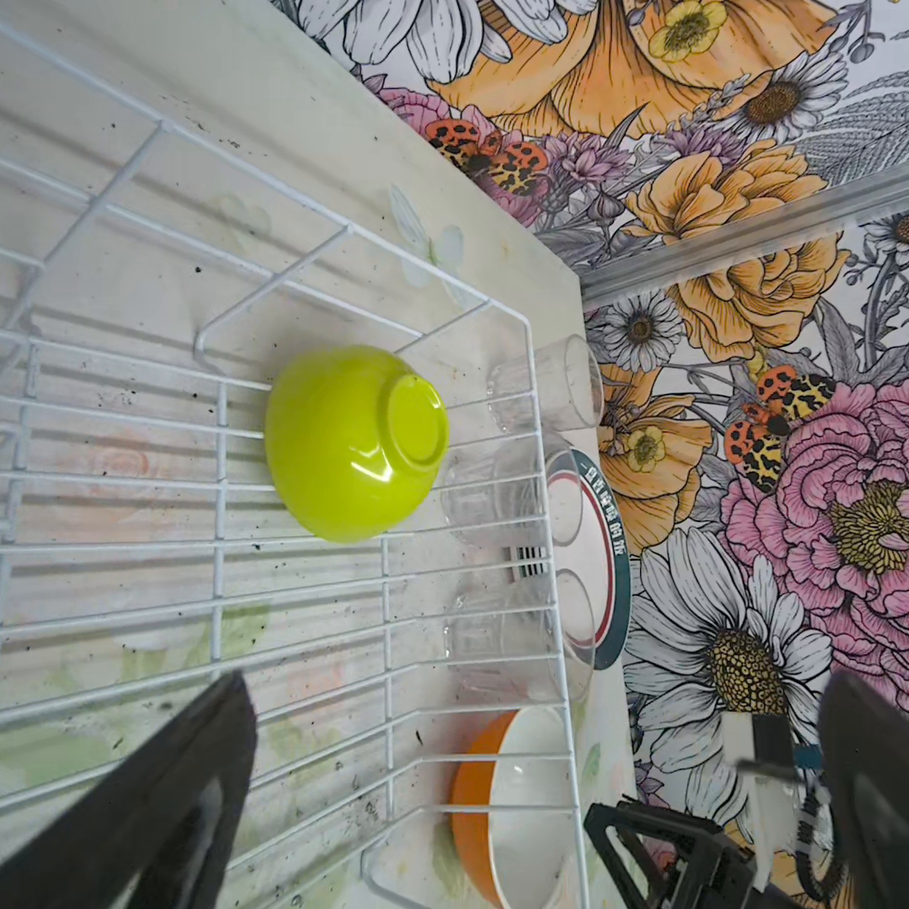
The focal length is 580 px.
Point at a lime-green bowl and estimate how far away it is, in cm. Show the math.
Pixel: (352, 418)
Edge pixels: (266, 456), (449, 430)
Size in pixels = sqrt((449 - 266)^2 + (456 - 430)^2) = 185 px
True size ≈ 9.8 cm
Depth = focal length * true size / size in pixels = 580 * 9.8 / 185 = 30.7 cm
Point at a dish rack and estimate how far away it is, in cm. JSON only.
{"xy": [78, 387], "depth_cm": 25.8}
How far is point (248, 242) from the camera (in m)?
0.352
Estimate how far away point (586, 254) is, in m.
0.829
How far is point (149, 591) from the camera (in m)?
0.265
